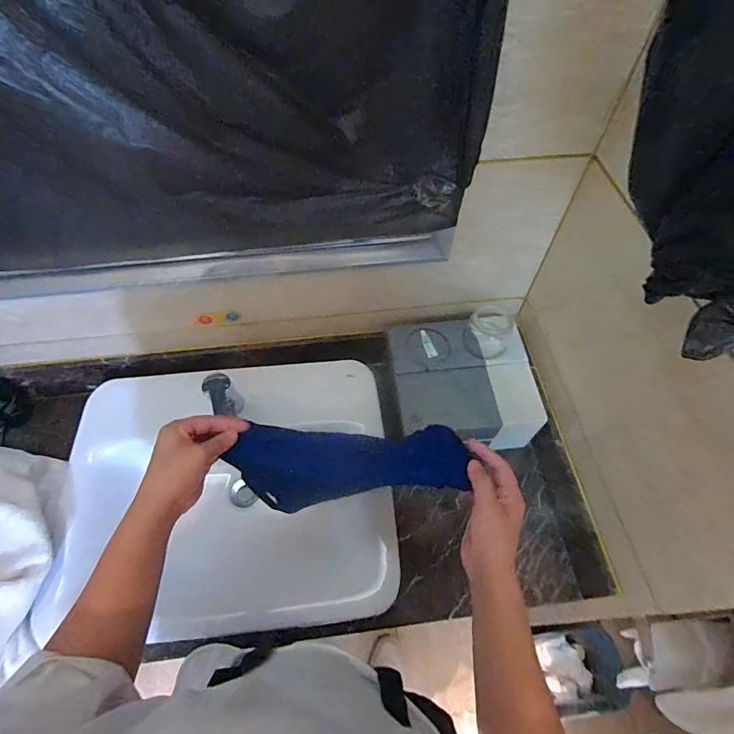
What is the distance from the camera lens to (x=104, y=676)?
330mm

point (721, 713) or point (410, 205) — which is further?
point (721, 713)

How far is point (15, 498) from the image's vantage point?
674 mm

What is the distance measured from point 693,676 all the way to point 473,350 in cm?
67.3

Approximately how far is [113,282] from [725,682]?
1.187m

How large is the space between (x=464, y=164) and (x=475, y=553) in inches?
18.21

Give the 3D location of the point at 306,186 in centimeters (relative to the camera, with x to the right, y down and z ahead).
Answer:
(-7.7, -23.1, 55.4)

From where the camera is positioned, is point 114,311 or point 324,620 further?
point 114,311

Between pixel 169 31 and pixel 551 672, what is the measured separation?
1.470 m

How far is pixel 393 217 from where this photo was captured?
0.610 meters

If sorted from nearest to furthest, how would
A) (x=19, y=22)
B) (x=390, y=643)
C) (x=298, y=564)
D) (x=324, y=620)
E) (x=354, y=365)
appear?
(x=19, y=22) → (x=324, y=620) → (x=298, y=564) → (x=354, y=365) → (x=390, y=643)

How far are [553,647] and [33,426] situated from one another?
1.344m

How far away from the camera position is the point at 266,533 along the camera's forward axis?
783mm

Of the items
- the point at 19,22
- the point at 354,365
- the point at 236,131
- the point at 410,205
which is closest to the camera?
the point at 19,22

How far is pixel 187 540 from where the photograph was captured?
2.548 feet

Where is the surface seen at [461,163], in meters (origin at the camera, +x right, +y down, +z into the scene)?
(0.120, -0.258, 0.550)

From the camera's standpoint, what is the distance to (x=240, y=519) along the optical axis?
80.3 centimetres

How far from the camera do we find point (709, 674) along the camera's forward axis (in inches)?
29.01

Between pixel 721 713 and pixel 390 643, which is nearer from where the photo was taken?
pixel 721 713

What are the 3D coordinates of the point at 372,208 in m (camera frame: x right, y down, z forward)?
(0.007, -0.216, 0.593)

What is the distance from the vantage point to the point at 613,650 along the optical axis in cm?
109.1

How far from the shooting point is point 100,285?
68.2 cm

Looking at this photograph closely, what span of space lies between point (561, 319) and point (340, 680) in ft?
2.067
